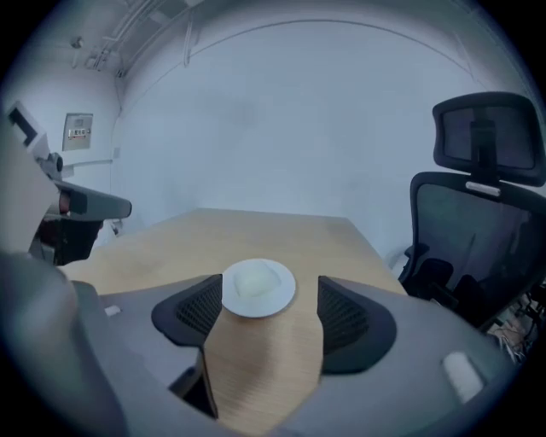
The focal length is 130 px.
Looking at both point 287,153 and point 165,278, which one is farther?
point 287,153

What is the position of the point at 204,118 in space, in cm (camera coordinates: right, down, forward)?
(-46.8, -67.2, 70.7)

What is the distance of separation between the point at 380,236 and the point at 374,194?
0.247 m

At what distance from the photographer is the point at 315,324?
0.158 meters

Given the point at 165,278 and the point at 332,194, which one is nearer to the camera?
the point at 165,278

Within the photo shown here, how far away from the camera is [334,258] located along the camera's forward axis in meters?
0.324

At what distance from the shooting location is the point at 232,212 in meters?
0.732

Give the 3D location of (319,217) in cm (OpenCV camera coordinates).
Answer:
(24.6, 0.9, 64.7)

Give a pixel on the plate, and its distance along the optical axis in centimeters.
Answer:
(258, 289), 22.8 centimeters

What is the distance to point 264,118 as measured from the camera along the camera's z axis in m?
0.619

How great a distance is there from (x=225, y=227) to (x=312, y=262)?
1.241 ft

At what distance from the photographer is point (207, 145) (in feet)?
2.458

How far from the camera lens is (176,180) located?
895 mm

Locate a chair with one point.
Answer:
[478, 214]

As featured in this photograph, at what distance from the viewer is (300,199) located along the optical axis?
0.678m

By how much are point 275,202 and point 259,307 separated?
0.578m

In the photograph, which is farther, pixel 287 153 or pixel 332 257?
pixel 287 153

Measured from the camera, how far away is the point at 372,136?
0.495m

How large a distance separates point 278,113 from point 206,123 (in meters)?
0.506
